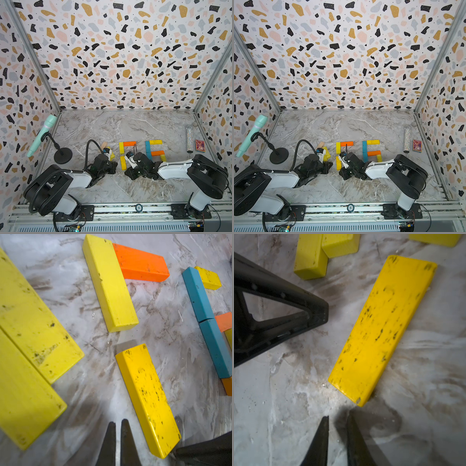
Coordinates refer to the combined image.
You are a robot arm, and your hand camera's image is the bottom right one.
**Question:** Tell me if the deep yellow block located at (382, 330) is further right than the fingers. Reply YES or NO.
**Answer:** YES.

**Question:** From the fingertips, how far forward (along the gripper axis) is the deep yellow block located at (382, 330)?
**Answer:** ~1.5 cm.

